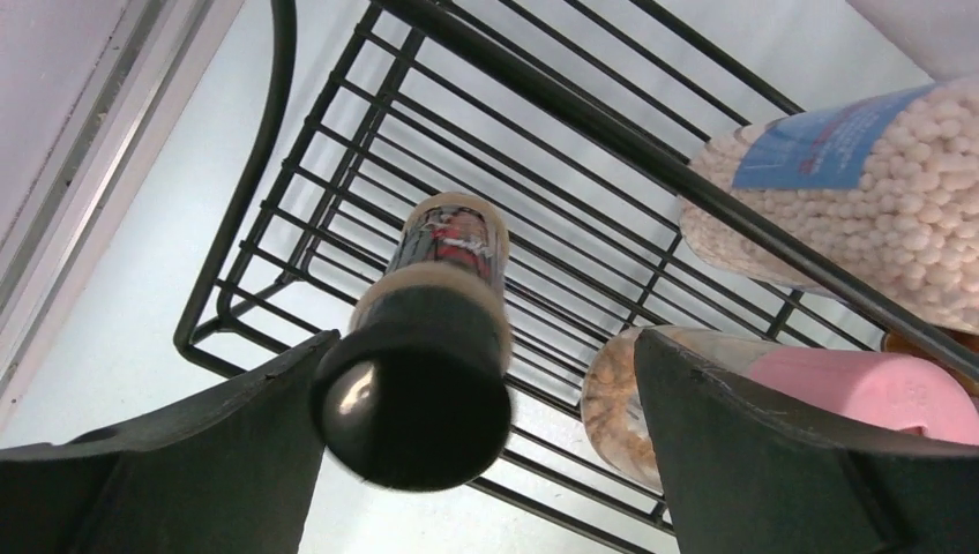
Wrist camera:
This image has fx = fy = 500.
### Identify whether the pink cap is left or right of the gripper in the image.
right

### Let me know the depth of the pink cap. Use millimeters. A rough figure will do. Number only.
112

